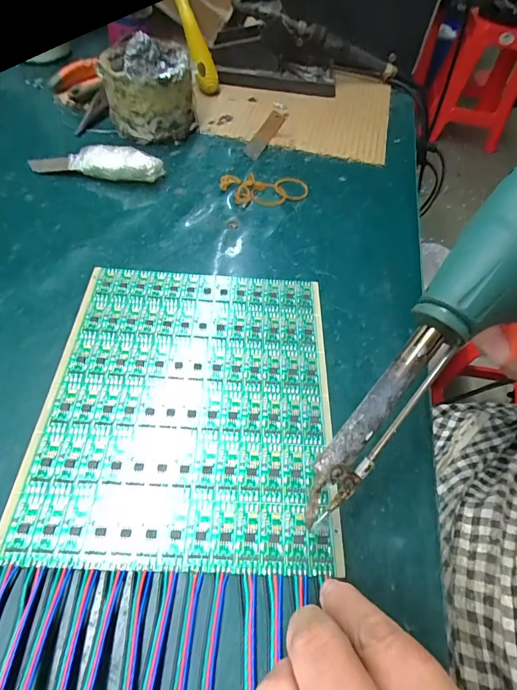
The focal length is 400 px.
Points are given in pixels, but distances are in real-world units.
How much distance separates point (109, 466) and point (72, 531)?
0.110 feet

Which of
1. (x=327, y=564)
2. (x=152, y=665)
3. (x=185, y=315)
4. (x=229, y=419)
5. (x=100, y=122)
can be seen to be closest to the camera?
(x=152, y=665)

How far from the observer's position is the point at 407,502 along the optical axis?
0.213 metres

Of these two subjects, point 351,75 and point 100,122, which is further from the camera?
point 351,75

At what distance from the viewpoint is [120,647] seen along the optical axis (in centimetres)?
17.1

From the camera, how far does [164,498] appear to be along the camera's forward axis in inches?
8.10

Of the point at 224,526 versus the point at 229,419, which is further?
the point at 229,419

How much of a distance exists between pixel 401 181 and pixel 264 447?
30.9cm

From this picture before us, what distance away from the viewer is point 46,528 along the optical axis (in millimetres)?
193

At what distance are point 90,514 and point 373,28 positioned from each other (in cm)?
60.7

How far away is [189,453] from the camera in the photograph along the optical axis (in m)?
0.220

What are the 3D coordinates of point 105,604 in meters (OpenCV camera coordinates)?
(-0.068, 0.116, 0.179)

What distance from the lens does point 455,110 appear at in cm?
213.7

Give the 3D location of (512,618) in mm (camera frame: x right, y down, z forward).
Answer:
(123, 133, 195)

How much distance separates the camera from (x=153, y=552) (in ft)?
0.626

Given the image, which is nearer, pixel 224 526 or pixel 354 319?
pixel 224 526

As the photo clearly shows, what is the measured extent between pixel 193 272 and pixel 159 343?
6.9cm

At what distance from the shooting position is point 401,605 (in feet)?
0.610

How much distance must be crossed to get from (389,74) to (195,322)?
1.496ft

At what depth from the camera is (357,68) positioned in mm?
520

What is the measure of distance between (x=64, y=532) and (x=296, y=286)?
8.25 inches

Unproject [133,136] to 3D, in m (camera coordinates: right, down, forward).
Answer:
(-0.124, -0.207, 0.399)

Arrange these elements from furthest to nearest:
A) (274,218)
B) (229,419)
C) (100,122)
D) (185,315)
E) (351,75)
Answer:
(351,75)
(100,122)
(274,218)
(185,315)
(229,419)
